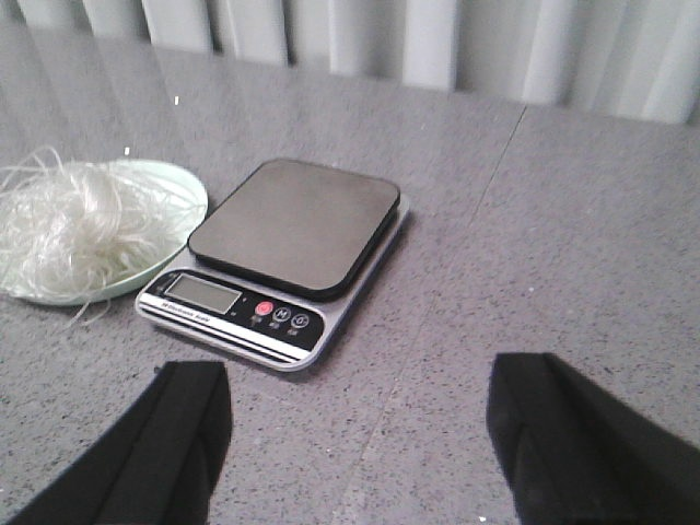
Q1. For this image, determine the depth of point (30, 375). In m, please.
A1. 0.370 metres.

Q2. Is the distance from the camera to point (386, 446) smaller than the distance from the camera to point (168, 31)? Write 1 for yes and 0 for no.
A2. 1

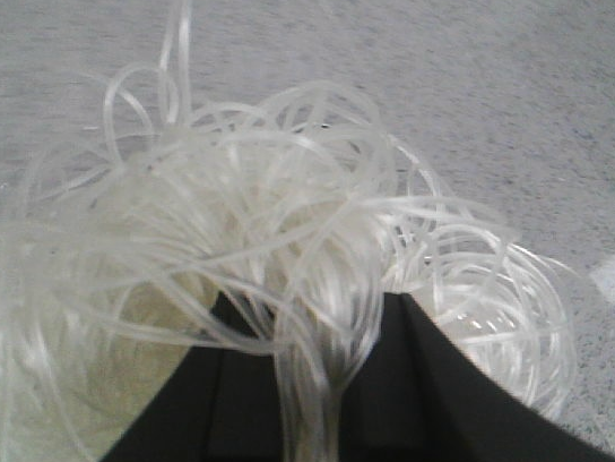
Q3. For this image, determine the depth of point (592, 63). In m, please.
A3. 0.381 metres.

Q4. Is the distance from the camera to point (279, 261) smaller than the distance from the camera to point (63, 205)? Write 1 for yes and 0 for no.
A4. 1

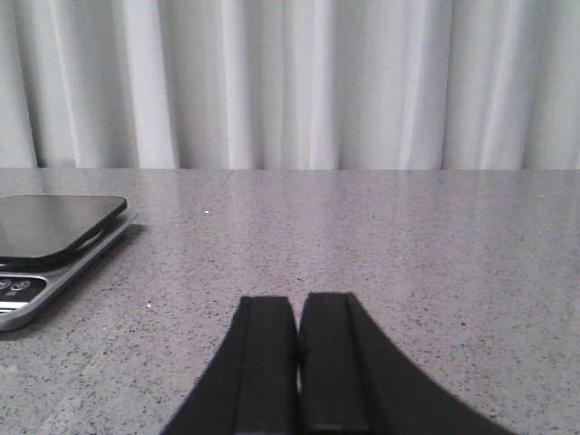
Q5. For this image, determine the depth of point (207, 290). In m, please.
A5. 0.355 metres.

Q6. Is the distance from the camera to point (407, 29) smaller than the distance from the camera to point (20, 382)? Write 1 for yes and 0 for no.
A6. 0

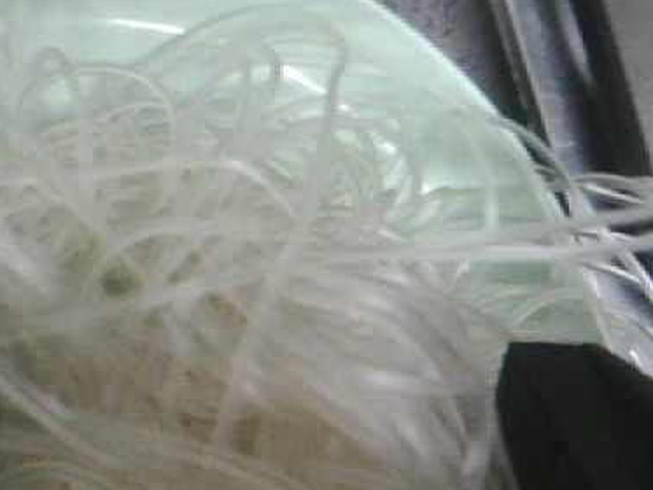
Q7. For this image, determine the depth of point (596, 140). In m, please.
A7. 0.160 metres.

